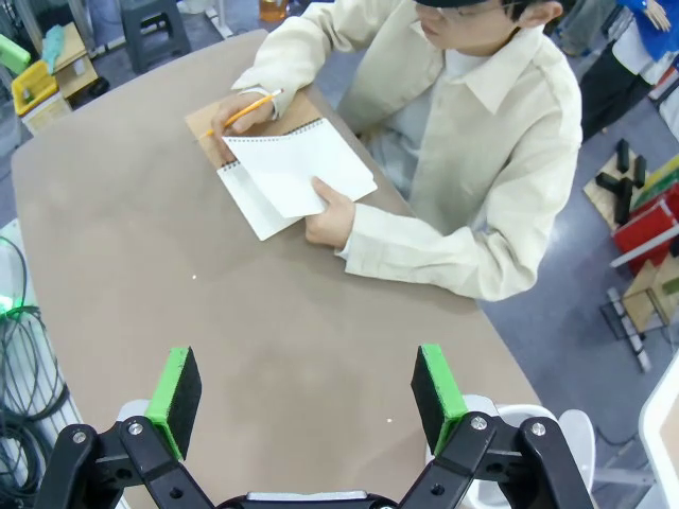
Which is farther out, the spot at pixel (492, 198) or the spot at pixel (649, 280)? Answer in a sentence. Answer: Of the pair the spot at pixel (492, 198) and the spot at pixel (649, 280), the one farther out is the spot at pixel (649, 280).
Compute the depth difference, the spot at pixel (607, 487) minus the spot at pixel (320, 270). Use mm. Answer in a sentence. Answer: The spot at pixel (607, 487) is more remote from the camera than the spot at pixel (320, 270) by 761 mm.
Which object lies further away from the lens, the spot at pixel (336, 164) or the spot at pixel (515, 390)? Answer in a sentence. Answer: Checking the spot at pixel (336, 164) against the spot at pixel (515, 390), the farther from the camera turns out to be the spot at pixel (336, 164).
Based on this photo, what's the distance between the spot at pixel (492, 198) and the spot at pixel (607, 487) (mm)? Answer in a sentence. Answer: The straight-line distance between the spot at pixel (492, 198) and the spot at pixel (607, 487) is 1766 mm.
Checking: how far is the spot at pixel (263, 59) from my camera right now (mm)? Answer in a sentence. Answer: The distance from the camera to the spot at pixel (263, 59) is 587 mm.
Calculate the distance from the spot at pixel (649, 280) to the spot at pixel (320, 270). Use mm. Answer in a sentence. Answer: A string stretched from the spot at pixel (649, 280) to the spot at pixel (320, 270) would measure 1786 mm.
